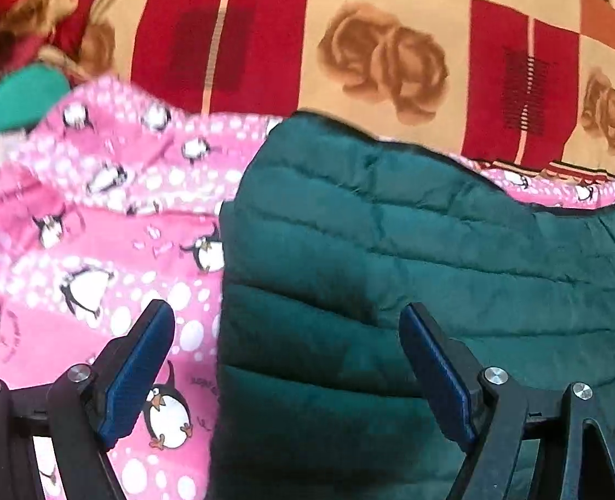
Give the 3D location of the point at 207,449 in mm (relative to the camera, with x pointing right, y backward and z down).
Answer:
(-62, -184, 131)

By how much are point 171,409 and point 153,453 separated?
1.39 inches

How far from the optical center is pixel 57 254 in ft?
0.85

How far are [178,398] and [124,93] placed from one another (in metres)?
0.41

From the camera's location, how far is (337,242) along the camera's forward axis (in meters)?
0.19

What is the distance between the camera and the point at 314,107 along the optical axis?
462 mm

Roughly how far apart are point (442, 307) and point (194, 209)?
0.785 feet

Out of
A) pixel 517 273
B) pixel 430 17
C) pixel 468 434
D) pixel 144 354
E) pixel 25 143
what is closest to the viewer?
pixel 468 434

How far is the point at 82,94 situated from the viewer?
0.34 meters

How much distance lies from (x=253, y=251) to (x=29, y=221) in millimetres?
282

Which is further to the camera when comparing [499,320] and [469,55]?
[469,55]

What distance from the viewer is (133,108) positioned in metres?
0.39

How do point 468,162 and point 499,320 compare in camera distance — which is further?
point 468,162

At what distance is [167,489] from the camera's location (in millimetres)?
166

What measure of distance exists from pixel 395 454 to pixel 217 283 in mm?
184

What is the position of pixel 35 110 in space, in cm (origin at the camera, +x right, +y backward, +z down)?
(-34.8, -30.1, -17.2)

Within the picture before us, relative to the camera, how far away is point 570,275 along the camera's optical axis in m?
0.20

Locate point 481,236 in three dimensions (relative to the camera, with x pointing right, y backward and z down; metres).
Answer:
(0.117, -0.207, -0.007)

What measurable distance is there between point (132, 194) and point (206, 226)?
98 mm

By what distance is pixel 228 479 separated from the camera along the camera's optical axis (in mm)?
132

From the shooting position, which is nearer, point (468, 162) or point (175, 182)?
point (175, 182)

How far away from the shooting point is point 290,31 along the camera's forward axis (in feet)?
1.40

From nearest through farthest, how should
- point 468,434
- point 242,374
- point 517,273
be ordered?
point 468,434 < point 242,374 < point 517,273
